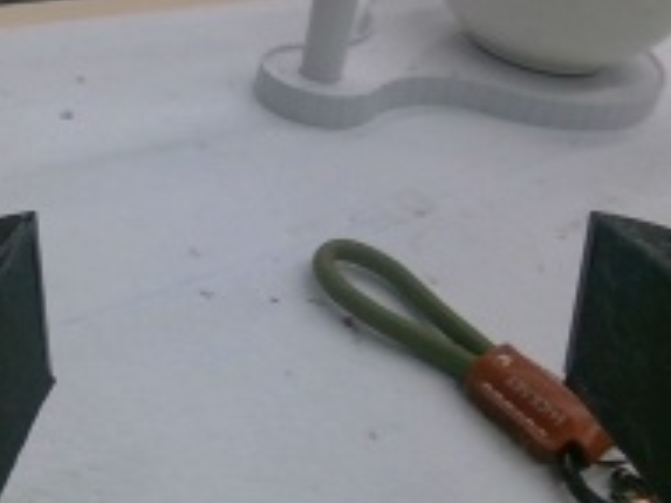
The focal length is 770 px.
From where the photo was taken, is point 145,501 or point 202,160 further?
point 202,160

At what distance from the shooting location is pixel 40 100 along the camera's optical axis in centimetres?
31.5

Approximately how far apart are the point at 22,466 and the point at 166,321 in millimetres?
63

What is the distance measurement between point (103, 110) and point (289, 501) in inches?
7.84

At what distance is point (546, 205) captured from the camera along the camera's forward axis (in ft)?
1.072

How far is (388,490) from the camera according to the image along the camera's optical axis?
0.644ft

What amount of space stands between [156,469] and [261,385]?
0.041 meters

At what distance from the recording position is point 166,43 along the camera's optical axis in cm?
38.4

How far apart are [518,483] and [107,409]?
0.361 feet

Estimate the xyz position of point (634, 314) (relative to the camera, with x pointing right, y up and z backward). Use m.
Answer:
(0.037, -0.008, -0.100)

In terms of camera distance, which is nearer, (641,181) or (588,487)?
(588,487)

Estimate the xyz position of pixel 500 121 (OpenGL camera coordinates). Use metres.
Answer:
(0.079, 0.063, -0.385)

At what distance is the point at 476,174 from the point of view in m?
0.337

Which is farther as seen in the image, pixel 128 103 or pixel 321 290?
pixel 128 103

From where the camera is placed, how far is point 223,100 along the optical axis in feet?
1.137

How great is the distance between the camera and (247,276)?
0.251 metres

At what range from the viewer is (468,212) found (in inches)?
12.25
